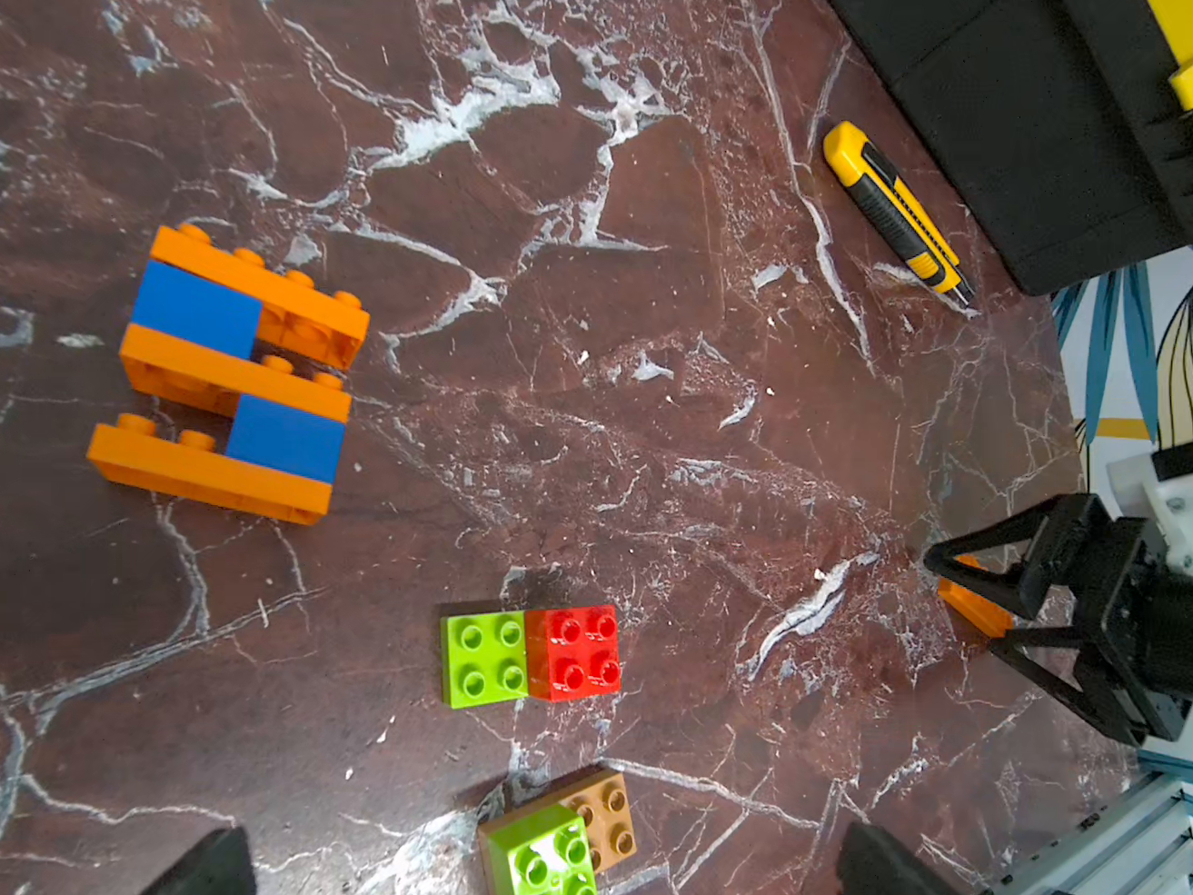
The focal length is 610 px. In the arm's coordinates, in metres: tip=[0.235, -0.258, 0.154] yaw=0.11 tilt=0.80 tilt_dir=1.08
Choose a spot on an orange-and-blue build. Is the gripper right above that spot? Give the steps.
Orange-and-blue build: pixel (230, 380)
Where the gripper would land: (340, 721)
Offset right in the image ~ -0.044 m
Offset up in the image ~ 0.100 m
Image right, in the arm's axes = (cos(yaw), sin(yaw)) = (cos(0.11), sin(0.11)) = (0.994, 0.110)
Image up, in the arm's axes = (-sin(yaw), cos(yaw)) = (-0.110, 0.994)
Move = offset right * image right + offset up * image up = -0.044 * (0.994, 0.110) + 0.100 * (-0.110, 0.994) = (-0.055, 0.095) m
Goal = tip + move = (0.235, -0.258) + (-0.055, 0.095) = (0.180, -0.163) m
Distance to move = sqrt((-0.055)**2 + 0.095**2) = 0.110 m
Lined up (within 0.02 m)? 0.110 >= 0.02, so no
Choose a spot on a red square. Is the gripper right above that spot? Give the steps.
Red square: pixel (575, 651)
Where the gripper would land: (340, 721)
Offset right in the image ~ 0.079 m
Offset up in the image ~ 0.022 m
Image right, in the arm's axes = (cos(yaw), sin(yaw)) = (cos(0.11), sin(0.11)) = (0.994, 0.110)
Image up, in the arm's axes = (-sin(yaw), cos(yaw)) = (-0.110, 0.994)
Move = offset right * image right + offset up * image up = 0.079 * (0.994, 0.110) + 0.022 * (-0.110, 0.994) = (0.076, 0.031) m
Goal = tip + move = (0.235, -0.258) + (0.076, 0.031) = (0.311, -0.227) m
Distance to move = sqrt(0.076**2 + 0.031**2) = 0.082 m
Lined up (within 0.02 m)? 0.082 >= 0.02, so no
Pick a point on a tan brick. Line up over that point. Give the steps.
Tan brick: pixel (607, 819)
Where the gripper would land: (340, 721)
Offset right in the image ~ 0.106 m
Offset up in the image ~ -0.043 m
Image right, in the arm's axes = (cos(yaw), sin(yaw)) = (cos(0.11), sin(0.11)) = (0.994, 0.110)
Image up, in the arm's axes = (-sin(yaw), cos(yaw)) = (-0.110, 0.994)
Move = offset right * image right + offset up * image up = 0.106 * (0.994, 0.110) + (-0.043) * (-0.110, 0.994) = (0.110, -0.031) m
Goal = tip + move = (0.235, -0.258) + (0.110, -0.031) = (0.345, -0.289) m
Distance to move = sqrt(0.110**2 + (-0.031)**2) = 0.114 m
Lined up to begin with (within 0.02 m)? 0.114 >= 0.02, so no
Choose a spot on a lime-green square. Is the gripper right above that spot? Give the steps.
Lime-green square: pixel (487, 657)
Where the gripper would land: (340, 721)
Offset right in the image ~ 0.051 m
Offset up in the image ~ 0.019 m
Image right, in the arm's axes = (cos(yaw), sin(yaw)) = (cos(0.11), sin(0.11)) = (0.994, 0.110)
Image up, in the arm's axes = (-sin(yaw), cos(yaw)) = (-0.110, 0.994)
Move = offset right * image right + offset up * image up = 0.051 * (0.994, 0.110) + 0.019 * (-0.110, 0.994) = (0.049, 0.024) m
Goal = tip + move = (0.235, -0.258) + (0.049, 0.024) = (0.284, -0.234) m
Distance to move = sqrt(0.049**2 + 0.024**2) = 0.055 m
Lined up (within 0.02 m)? 0.055 >= 0.02, so no
